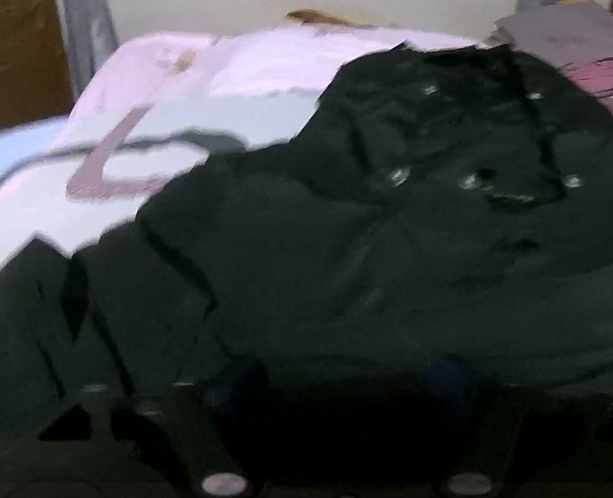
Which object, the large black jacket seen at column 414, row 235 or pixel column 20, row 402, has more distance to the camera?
The large black jacket seen at column 414, row 235 lies farther out.
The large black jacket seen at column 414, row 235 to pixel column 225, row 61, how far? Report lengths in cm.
Best guess: 55.1 cm.
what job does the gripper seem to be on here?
handling or folding a black jacket
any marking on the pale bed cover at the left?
It has a large curved dark grey and dusty mauve design on a pale background.
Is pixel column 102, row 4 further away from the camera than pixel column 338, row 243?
yes
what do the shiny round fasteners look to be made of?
metal
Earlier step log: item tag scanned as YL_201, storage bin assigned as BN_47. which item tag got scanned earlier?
YL_201
